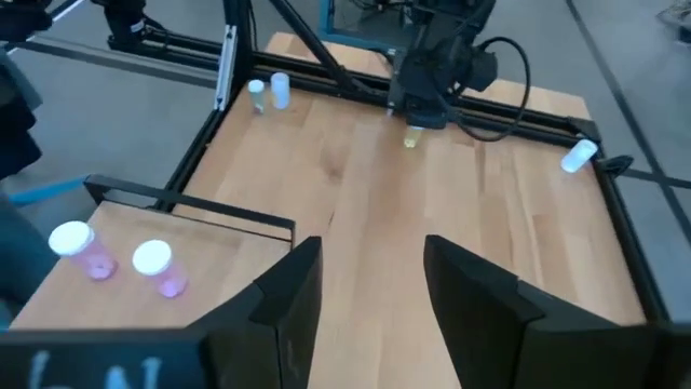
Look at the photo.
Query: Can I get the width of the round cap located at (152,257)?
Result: 2.7 cm
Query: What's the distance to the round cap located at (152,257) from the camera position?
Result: 26.1 cm
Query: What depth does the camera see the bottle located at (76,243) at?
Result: 26.0 cm
